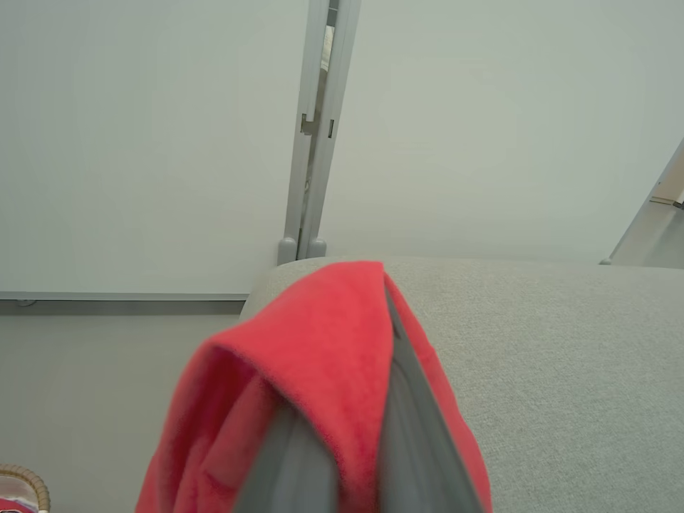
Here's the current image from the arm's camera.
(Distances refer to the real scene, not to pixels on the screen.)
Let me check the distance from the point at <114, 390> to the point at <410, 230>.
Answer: Around 0.701 metres
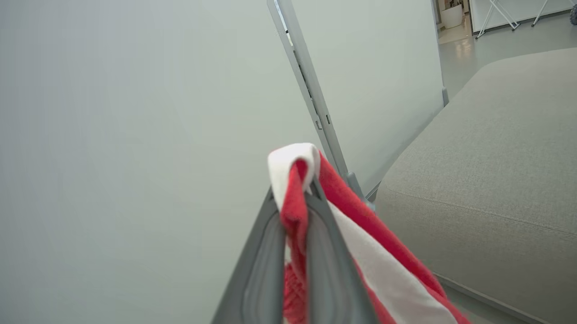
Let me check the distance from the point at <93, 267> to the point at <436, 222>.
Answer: Around 0.748 metres
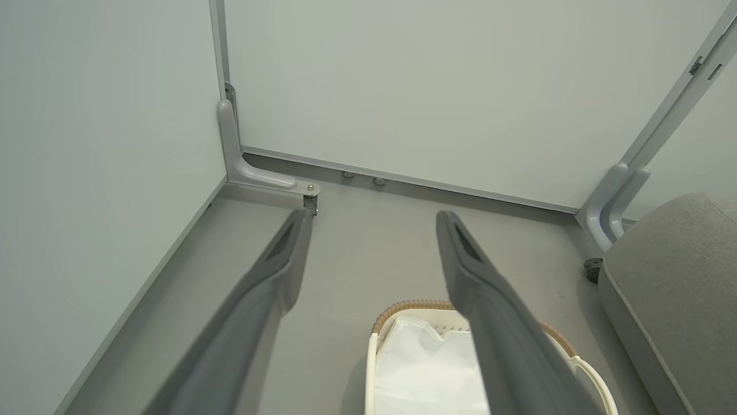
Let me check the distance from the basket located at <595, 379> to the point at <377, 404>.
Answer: Around 0.284 metres
